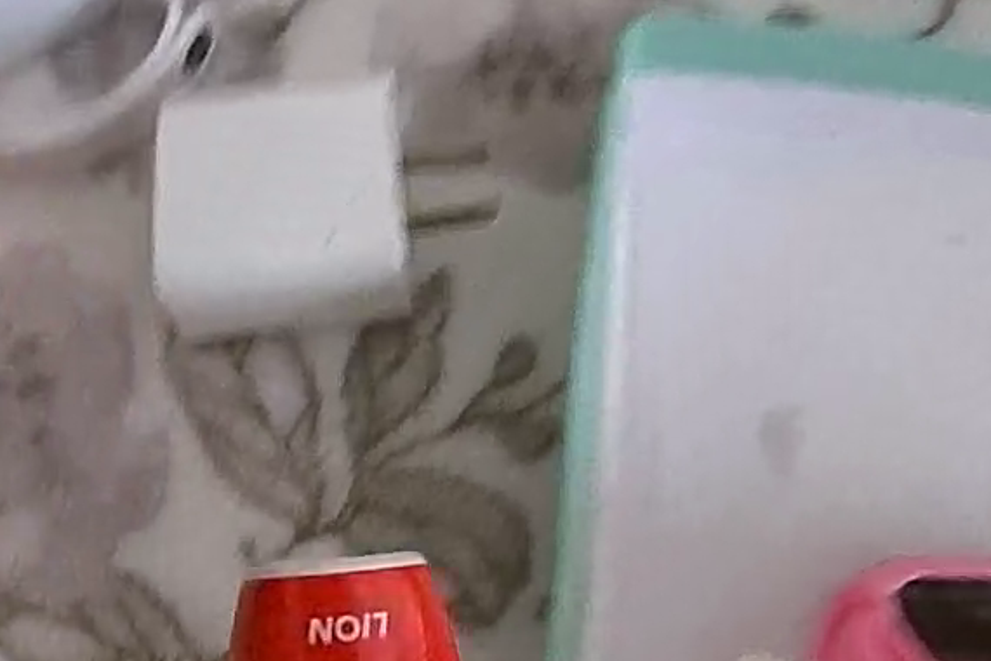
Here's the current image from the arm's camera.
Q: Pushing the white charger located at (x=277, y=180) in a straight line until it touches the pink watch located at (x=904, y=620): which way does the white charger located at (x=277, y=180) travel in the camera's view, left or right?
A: right
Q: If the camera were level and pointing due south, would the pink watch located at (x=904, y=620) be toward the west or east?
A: west
